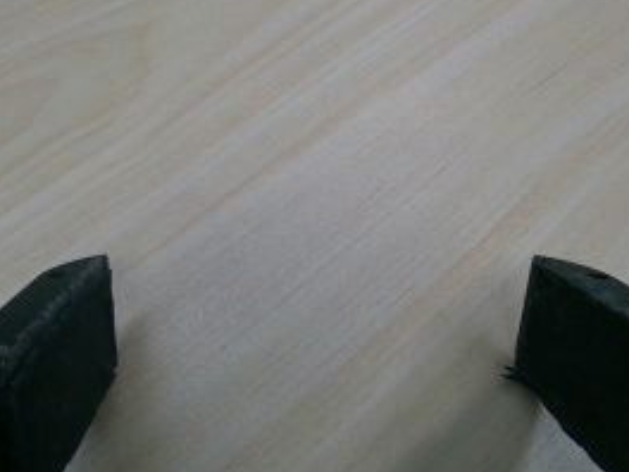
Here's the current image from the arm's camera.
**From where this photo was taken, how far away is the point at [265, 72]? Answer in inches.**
5.7

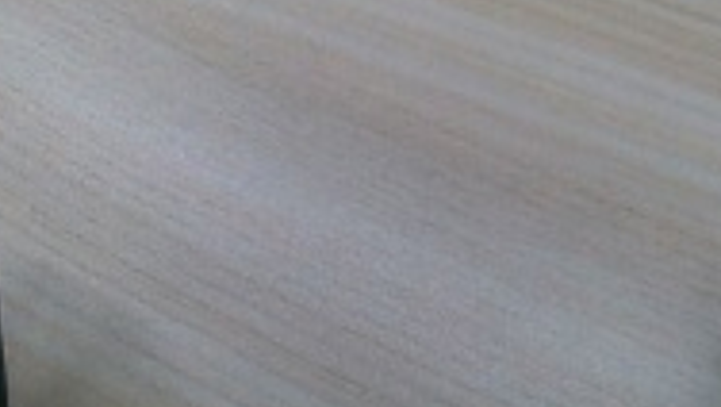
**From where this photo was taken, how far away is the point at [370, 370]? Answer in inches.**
4.1

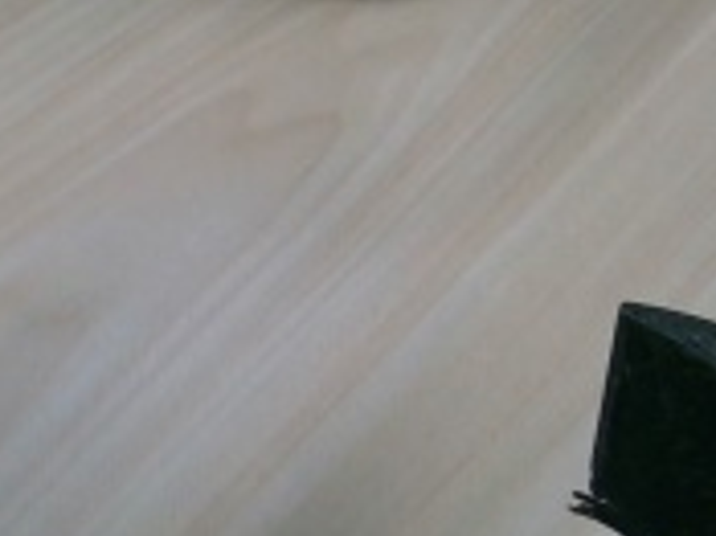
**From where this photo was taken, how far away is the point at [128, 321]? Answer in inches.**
7.2

